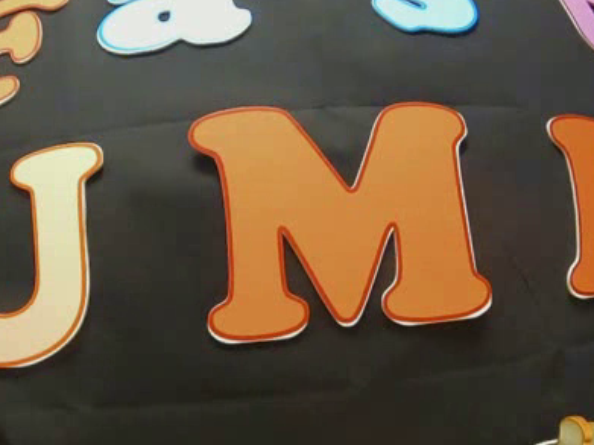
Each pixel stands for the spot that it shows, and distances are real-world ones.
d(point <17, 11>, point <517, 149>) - 0.85 m
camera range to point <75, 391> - 0.52 m
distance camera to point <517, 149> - 0.65 m
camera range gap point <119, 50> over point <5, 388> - 0.14 m
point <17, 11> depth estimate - 0.71 m
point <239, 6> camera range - 0.68 m
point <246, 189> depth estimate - 0.57 m
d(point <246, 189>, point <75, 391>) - 0.35 m
